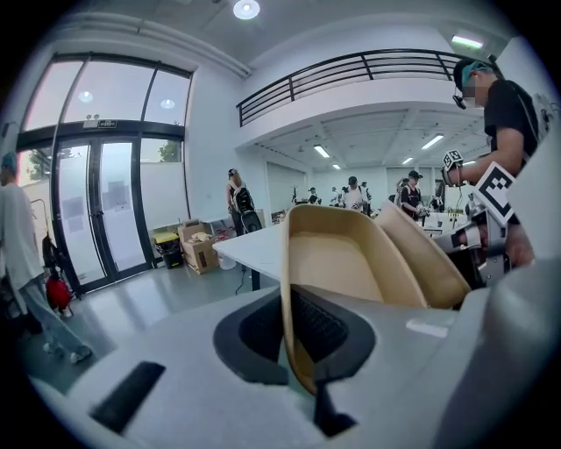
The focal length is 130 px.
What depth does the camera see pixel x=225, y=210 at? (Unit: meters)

~2.896 m.

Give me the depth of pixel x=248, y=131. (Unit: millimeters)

~2629 mm.

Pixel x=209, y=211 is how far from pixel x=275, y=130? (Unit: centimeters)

~215.3 cm.

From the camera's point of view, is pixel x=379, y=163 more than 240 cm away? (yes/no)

Yes.

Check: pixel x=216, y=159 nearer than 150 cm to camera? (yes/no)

No.

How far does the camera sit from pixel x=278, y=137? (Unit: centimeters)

~309.4 cm.

